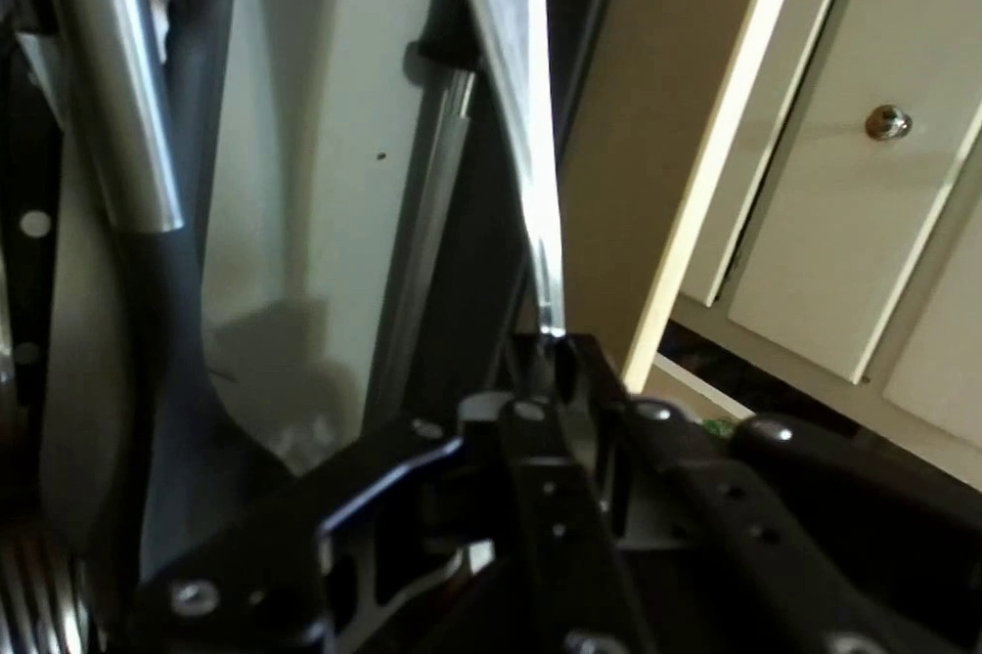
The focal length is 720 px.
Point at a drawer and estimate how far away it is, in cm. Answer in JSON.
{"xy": [931, 15], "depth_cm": 59.4}
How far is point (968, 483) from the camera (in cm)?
60.1
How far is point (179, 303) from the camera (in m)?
0.20
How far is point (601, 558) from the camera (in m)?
0.08
